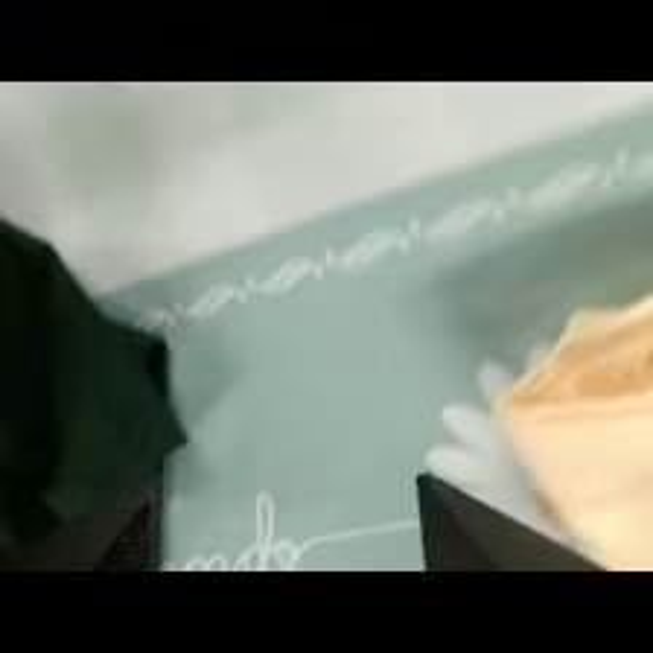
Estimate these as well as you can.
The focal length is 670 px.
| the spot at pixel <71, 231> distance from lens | 30.3 cm. |
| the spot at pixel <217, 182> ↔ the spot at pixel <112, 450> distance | 13.7 cm. |
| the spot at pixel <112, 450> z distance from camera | 32.1 cm. |
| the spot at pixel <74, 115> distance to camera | 28.7 cm. |
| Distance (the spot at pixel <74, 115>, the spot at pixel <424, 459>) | 20.9 cm. |
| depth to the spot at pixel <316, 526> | 30.4 cm. |
